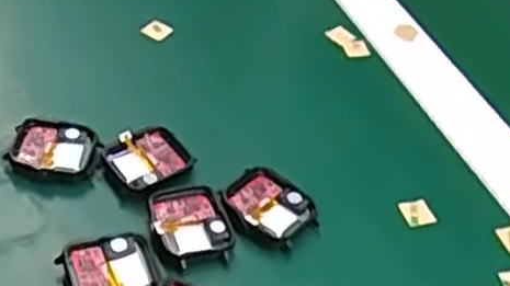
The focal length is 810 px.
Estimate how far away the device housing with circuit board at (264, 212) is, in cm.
42.0
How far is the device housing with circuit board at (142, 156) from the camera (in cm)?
43.8
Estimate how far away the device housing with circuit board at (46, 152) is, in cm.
43.8
